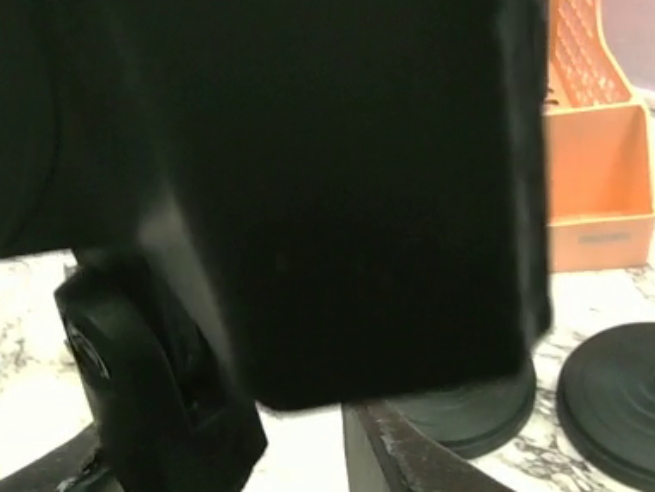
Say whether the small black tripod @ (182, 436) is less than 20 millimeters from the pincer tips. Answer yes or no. no
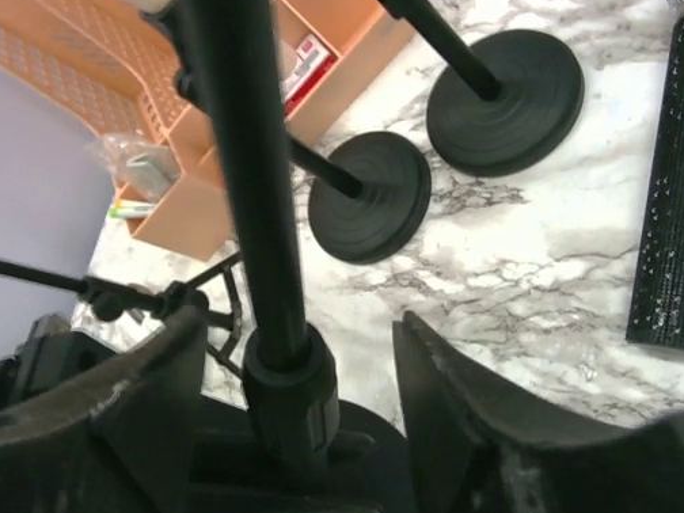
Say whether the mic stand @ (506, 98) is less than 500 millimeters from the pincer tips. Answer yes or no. yes
